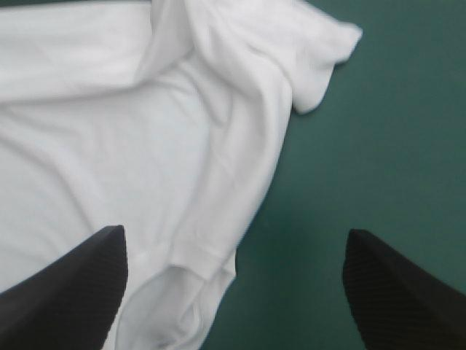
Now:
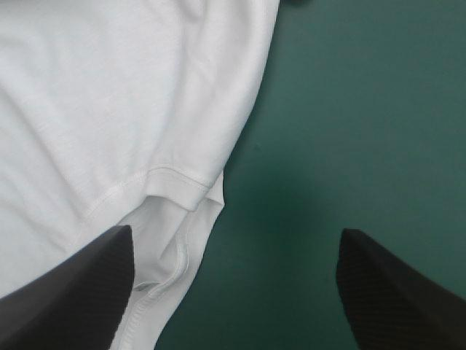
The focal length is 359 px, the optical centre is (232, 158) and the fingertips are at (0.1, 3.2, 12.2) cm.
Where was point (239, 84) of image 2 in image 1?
[255, 179]
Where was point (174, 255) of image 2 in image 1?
[191, 318]
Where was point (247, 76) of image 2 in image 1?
[261, 173]
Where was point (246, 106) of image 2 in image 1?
[260, 197]
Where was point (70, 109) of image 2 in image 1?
[110, 187]
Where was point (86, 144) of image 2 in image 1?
[121, 217]
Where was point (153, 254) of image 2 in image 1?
[174, 315]
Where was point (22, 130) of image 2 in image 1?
[67, 201]
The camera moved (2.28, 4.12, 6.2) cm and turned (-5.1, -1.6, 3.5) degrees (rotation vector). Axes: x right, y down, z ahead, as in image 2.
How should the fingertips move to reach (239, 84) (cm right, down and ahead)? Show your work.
Match in image 1: (255, 179)
Lens distortion: small
Corrected for the turn = (255, 179) rotated by (5.1, 1.6, -3.5) degrees = (265, 145)
Shift in y = 145 - 84 = 61 px
Pixels from centre = 145 - 158 = -13 px
Depth = (focal length * move down - pixels from centre * move ahead) / shift = (359 * 4.12 - (-13) * 6.2) / 61 = (1479.08 - (-80.6)) / 61 = 1559.68 / 61 = 25.6 cm
Right of the camera = (x - centre x) * depth / focal length = (239 - 232) * 25.6 / 359 = 0.5 cm
Down from the camera = (y - centre y) * depth / focal length = (84 - 158) * 25.6 / 359 = -5.3 cm
Offset = (right, down, depth) - fingertips = (0.5, -5.3, 25.6) - (0.1, 3.2, 12.2) = (0.4, -8.5, 13.4) cm
Between the fingers? no
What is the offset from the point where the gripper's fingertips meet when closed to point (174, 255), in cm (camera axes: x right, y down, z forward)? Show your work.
Match in image 1: (191, 318)
Lens distortion: small
Corrected for the turn = (191, 318) rotated by (5.1, 1.6, -3.5) degrees = (211, 283)
Shift in x = 211 - 174 = 37 px
Pixels from centre = 211 - 232 = -21 px
Depth = (focal length * move right - pixels from centre * move ahead) / shift = (359 * 2.28 - (-21) * 6.2) / 37 = (818.52 - (-130.2)) / 37 = 948.72 / 37 = 25.6 cm
Right of the camera = (x - centre x) * depth / focal length = (174 - 232) * 25.6 / 359 = -4.1 cm
Down from the camera = (y - centre y) * depth / focal length = (255 - 158) * 25.6 / 359 = 6.9 cm
Offset = (right, down, depth) - fingertips = (-4.1, 6.9, 25.6) - (0.1, 3.2, 12.2) = (-4.2, 3.7, 13.4) cm
Between the fingers? no
